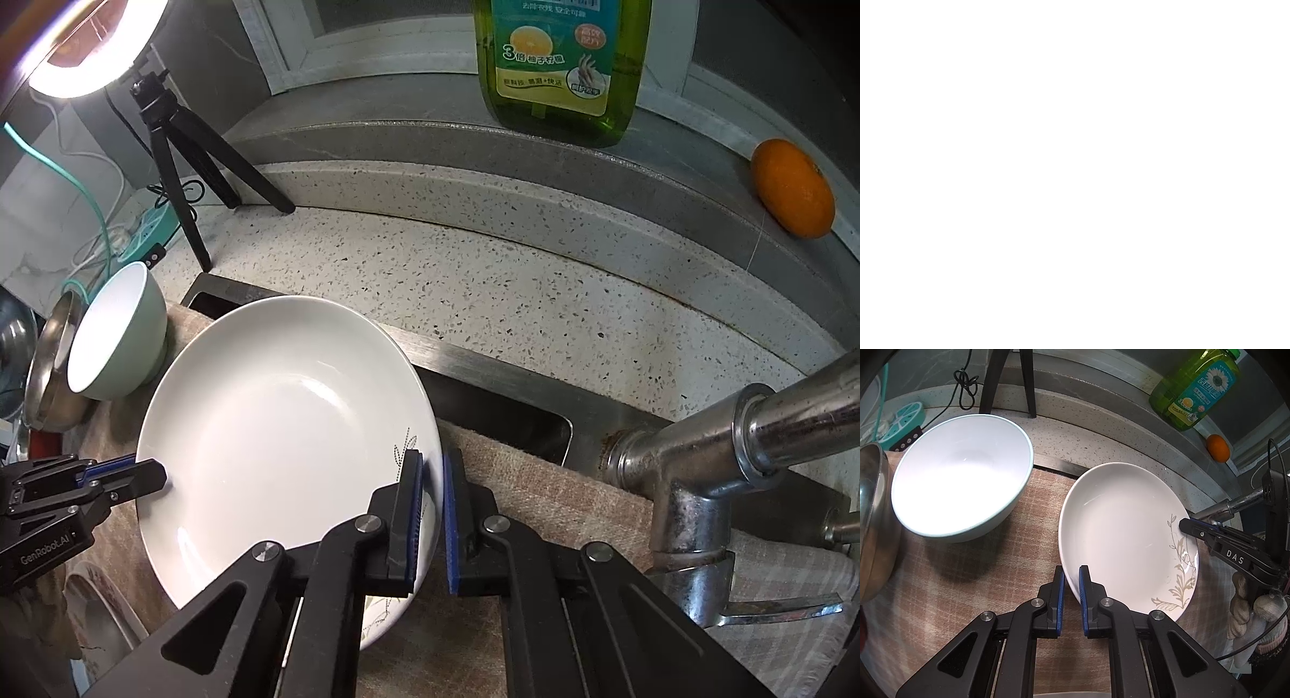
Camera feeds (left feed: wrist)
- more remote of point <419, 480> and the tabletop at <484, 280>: tabletop at <484, 280>
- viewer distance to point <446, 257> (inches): 9.0
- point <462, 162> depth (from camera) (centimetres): 18.8
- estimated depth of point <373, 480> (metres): 0.140
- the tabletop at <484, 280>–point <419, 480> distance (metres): 0.156
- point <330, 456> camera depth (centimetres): 14.7
